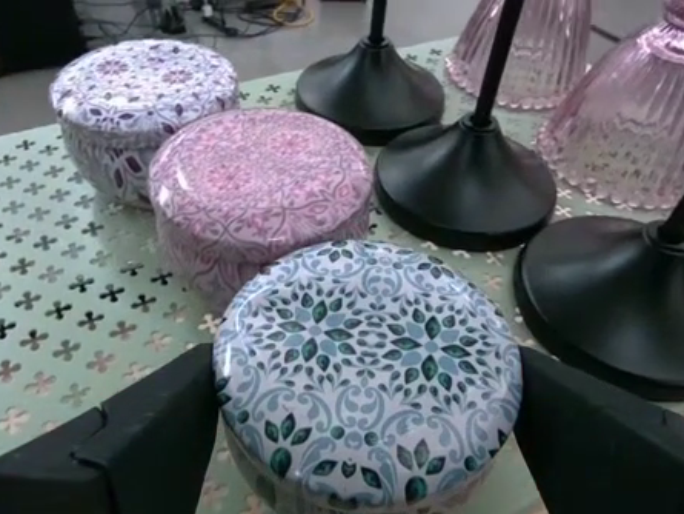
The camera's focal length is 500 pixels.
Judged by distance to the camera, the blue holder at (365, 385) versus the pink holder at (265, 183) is closer.
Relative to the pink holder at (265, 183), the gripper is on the right.
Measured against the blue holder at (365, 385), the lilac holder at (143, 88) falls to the left in the image.
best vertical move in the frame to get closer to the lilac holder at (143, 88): up
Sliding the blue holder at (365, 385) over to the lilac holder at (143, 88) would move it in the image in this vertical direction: up.
